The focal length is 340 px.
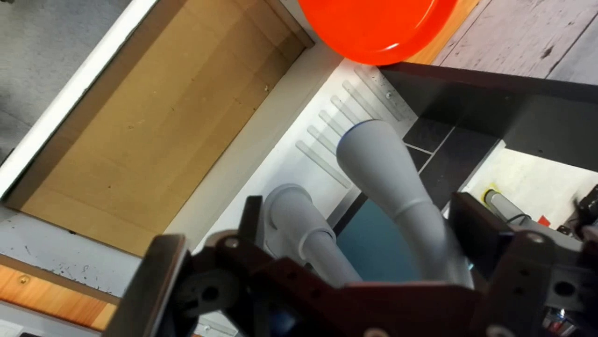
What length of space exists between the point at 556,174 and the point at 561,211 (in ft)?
0.90

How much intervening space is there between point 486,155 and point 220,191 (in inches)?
9.97

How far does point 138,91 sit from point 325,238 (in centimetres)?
23.1

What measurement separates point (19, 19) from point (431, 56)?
0.76m

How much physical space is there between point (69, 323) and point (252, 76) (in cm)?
29.6

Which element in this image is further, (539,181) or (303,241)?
(539,181)

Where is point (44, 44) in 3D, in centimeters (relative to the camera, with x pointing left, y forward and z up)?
(50.9, 68.9, 24.9)

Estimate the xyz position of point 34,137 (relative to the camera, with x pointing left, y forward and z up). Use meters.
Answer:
(0.195, 0.255, 0.023)

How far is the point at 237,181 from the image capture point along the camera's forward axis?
1.112 ft

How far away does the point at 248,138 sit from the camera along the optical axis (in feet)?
1.26

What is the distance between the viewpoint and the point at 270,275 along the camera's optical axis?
9.1 cm

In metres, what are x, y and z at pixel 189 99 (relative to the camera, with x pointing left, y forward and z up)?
(0.116, 0.367, 0.073)

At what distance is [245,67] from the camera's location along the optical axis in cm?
38.7

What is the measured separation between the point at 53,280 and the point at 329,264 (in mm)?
227

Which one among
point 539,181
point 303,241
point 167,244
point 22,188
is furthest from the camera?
point 539,181

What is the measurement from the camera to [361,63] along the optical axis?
0.33m

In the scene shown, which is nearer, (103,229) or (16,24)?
(103,229)

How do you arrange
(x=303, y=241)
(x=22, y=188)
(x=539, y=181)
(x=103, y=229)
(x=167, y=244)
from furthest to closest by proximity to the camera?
(x=539, y=181) → (x=103, y=229) → (x=22, y=188) → (x=303, y=241) → (x=167, y=244)

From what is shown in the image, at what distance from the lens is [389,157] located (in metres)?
0.19

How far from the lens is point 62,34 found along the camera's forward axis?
0.70m

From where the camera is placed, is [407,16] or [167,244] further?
[407,16]

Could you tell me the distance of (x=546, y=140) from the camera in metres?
0.25

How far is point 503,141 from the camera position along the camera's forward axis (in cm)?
29.8
